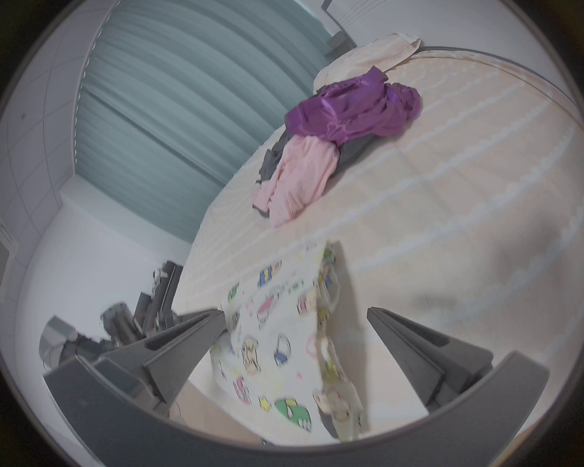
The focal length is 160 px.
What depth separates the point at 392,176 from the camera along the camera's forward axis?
199mm

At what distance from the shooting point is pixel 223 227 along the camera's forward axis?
0.714 m

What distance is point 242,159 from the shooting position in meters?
1.508

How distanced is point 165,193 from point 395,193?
7.999 feet

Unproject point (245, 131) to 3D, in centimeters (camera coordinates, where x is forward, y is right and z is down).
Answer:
(128.4, -43.3, -96.4)

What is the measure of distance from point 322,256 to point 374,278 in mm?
65

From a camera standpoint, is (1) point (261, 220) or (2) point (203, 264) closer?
(1) point (261, 220)

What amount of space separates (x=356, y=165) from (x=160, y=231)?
305.5 centimetres

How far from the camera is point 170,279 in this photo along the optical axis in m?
2.082

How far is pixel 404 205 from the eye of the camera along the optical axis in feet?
0.555

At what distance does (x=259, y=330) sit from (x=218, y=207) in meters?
1.085

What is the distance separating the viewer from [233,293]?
301 millimetres

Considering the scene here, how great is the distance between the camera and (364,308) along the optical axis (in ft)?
0.496

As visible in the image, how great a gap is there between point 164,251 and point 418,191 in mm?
3034

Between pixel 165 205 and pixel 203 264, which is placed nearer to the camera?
pixel 203 264

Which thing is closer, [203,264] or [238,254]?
[238,254]

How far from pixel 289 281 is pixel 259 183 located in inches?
15.27

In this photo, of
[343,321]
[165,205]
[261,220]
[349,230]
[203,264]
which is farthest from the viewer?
[165,205]

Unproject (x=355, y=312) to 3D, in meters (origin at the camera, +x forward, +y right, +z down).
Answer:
(0.156, 0.071, 0.086)

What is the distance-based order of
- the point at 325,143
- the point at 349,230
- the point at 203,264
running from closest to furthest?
the point at 349,230 < the point at 325,143 < the point at 203,264

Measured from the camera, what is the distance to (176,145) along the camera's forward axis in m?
1.287

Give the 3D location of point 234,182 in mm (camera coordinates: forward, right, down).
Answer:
(1127, -435, -389)

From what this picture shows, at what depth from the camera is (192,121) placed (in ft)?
3.746
